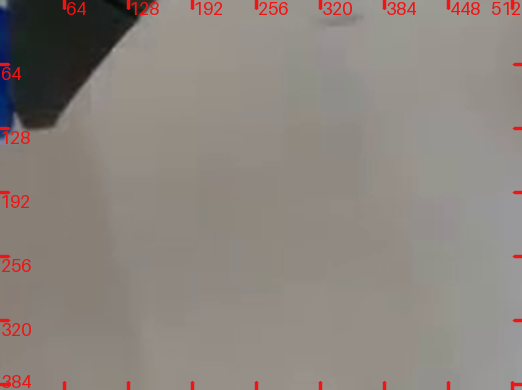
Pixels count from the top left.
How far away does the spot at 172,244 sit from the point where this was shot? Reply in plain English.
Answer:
The spot at 172,244 sits 140 mm from the camera.
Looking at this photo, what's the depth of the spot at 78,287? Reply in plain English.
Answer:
In this image, the depth of the spot at 78,287 is roughly 133 mm.
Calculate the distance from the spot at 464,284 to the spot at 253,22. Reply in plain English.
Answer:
distance from the spot at 464,284 to the spot at 253,22 is roughly 55 mm
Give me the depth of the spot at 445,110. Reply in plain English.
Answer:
The depth of the spot at 445,110 is 160 mm.
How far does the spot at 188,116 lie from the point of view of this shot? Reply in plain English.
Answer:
The depth of the spot at 188,116 is 146 mm.
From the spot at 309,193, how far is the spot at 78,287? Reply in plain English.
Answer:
Between the spot at 309,193 and the spot at 78,287, the distance is 41 mm.
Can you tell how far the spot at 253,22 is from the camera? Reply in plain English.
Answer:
Relative to the camera, the spot at 253,22 sits at a depth of 154 mm.
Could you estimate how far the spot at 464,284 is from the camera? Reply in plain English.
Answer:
The camera sees the spot at 464,284 at a depth of 152 mm.
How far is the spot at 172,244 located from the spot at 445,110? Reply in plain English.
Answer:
distance from the spot at 172,244 to the spot at 445,110 is roughly 53 mm
